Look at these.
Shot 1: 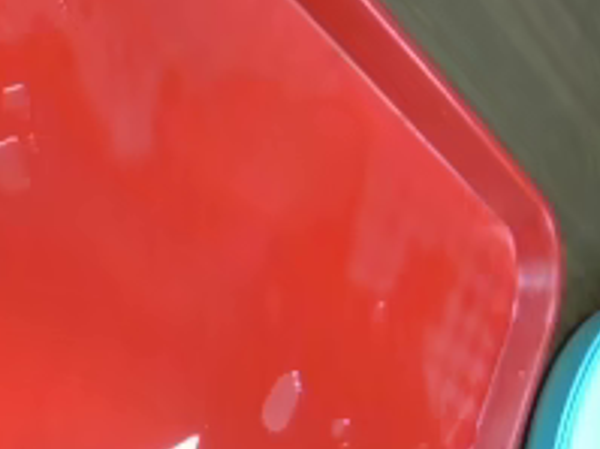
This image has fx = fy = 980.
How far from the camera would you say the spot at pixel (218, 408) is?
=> Approx. 33.5 cm.
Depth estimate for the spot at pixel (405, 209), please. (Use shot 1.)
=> Approx. 41.3 cm.
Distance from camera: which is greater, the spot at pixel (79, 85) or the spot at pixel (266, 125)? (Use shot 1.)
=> The spot at pixel (266, 125).
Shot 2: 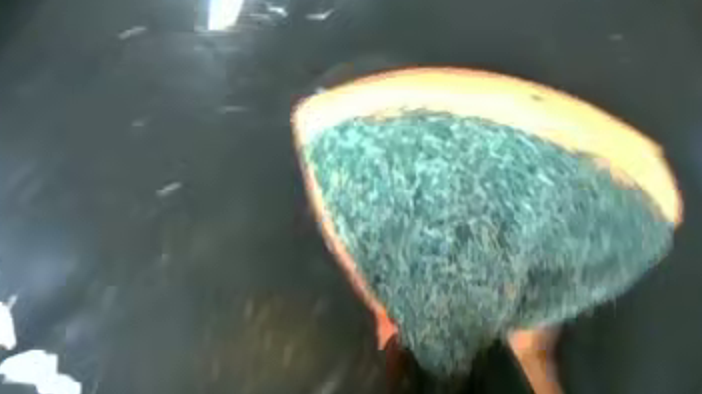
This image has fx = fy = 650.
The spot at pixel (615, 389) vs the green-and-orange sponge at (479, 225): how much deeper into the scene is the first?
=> Approx. 3.4 cm.
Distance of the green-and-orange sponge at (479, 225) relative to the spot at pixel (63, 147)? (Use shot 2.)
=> Approx. 6.8 cm.
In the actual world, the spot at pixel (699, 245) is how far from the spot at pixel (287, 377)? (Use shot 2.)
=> Approx. 7.7 cm.
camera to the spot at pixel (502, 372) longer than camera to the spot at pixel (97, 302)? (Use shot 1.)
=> Yes.
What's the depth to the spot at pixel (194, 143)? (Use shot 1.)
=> Approx. 32.1 cm.
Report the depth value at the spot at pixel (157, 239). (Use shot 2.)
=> Approx. 11.2 cm.
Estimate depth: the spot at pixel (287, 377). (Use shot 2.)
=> Approx. 11.6 cm.
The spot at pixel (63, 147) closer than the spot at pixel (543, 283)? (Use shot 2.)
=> No.
